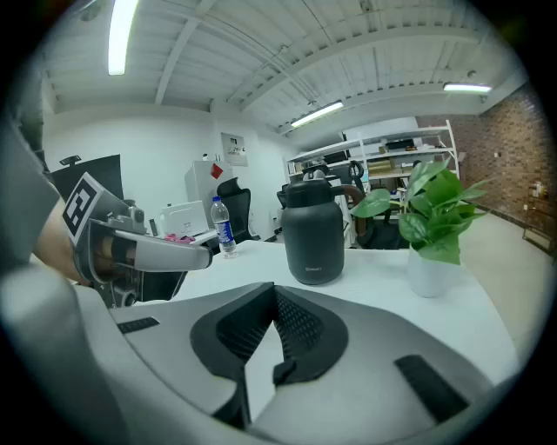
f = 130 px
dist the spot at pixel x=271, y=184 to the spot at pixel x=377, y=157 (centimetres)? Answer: Best guess: 248 centimetres.
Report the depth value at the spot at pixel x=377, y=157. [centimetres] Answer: It's 225 centimetres away.
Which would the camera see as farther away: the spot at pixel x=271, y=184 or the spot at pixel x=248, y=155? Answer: The spot at pixel x=271, y=184 is further.
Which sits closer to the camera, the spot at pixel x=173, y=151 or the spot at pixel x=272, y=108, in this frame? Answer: The spot at pixel x=173, y=151 is closer to the camera.
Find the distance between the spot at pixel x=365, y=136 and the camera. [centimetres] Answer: 232 centimetres.
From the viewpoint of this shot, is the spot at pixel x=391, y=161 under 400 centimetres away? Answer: yes
